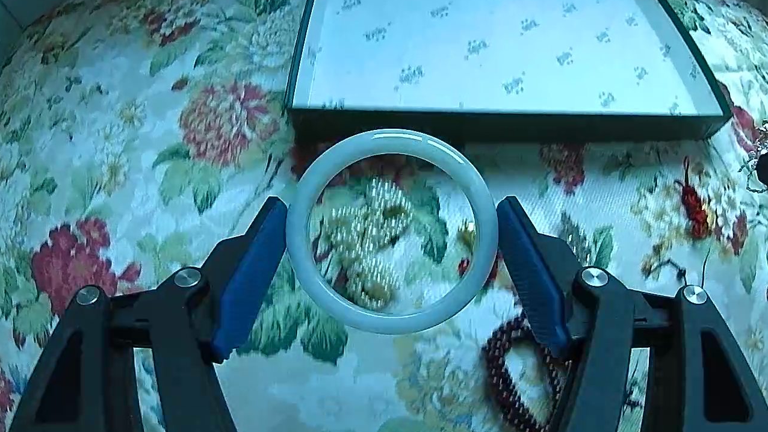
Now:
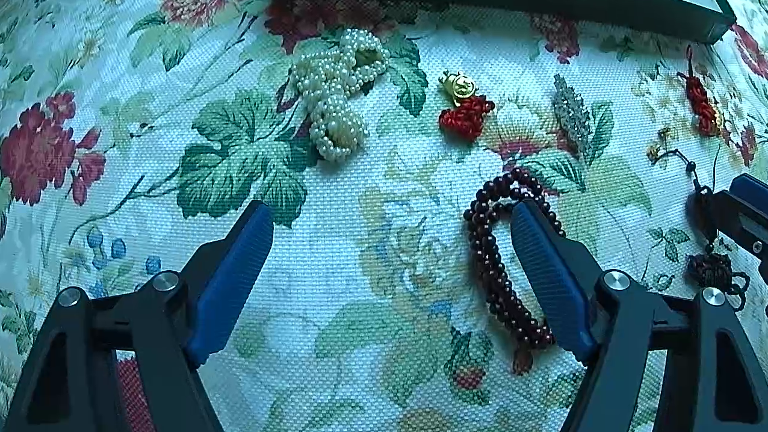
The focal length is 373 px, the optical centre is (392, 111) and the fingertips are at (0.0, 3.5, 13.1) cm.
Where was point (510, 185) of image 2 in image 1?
[520, 325]
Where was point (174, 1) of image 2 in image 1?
[197, 133]
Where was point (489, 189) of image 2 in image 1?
[503, 330]
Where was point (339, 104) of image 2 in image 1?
[372, 264]
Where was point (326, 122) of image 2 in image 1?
[362, 281]
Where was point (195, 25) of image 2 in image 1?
[221, 165]
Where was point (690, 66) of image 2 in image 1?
[686, 174]
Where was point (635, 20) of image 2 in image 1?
[636, 136]
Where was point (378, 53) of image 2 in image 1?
[403, 208]
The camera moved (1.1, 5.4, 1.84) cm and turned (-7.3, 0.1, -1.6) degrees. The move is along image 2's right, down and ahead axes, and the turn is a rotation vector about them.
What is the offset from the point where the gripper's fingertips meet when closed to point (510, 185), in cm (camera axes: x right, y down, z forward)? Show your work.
Same point in image 1: (520, 325)
Lens distortion: too large to triangulate
Depth by eye ~ 14.1 cm
Right of the camera ~ 4.7 cm
Down from the camera ~ 3.0 cm
Offset = (right, down, depth) - fingertips = (4.7, 3.0, 14.1) - (0.0, 3.5, 13.1) = (4.7, -0.5, 1.0) cm
Between the fingers? maybe
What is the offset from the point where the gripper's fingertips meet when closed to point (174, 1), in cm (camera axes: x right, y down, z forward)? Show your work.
Same point in image 1: (197, 133)
Lens distortion: too large to triangulate
Depth by eye ~ 20.4 cm
Right of the camera ~ -14.1 cm
Down from the camera ~ -7.1 cm
Offset = (right, down, depth) - fingertips = (-14.1, -7.1, 20.4) - (0.0, 3.5, 13.1) = (-14.1, -10.6, 7.3) cm
Between the fingers? no
